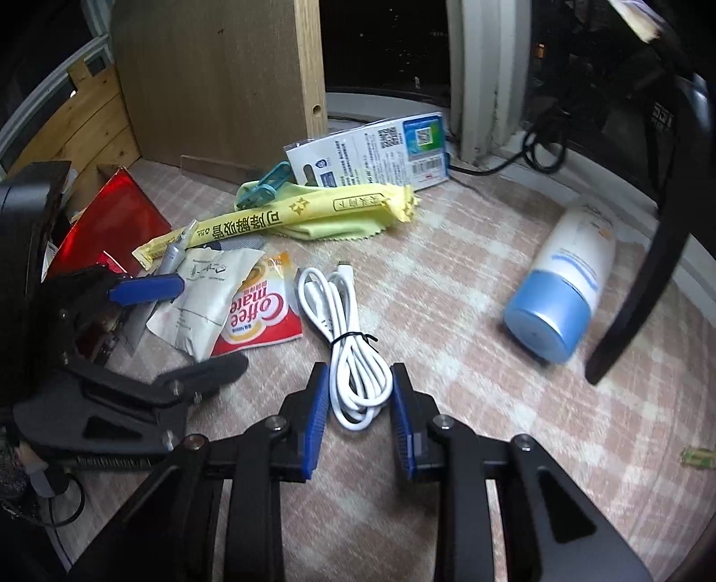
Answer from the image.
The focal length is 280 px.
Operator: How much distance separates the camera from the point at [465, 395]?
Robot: 0.119 m
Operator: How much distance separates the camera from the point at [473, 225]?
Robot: 0.168 m
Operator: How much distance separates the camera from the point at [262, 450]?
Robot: 0.065 m
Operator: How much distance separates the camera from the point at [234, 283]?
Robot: 0.154 m
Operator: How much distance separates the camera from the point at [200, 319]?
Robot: 0.144 m
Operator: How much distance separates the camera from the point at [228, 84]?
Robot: 0.150 m
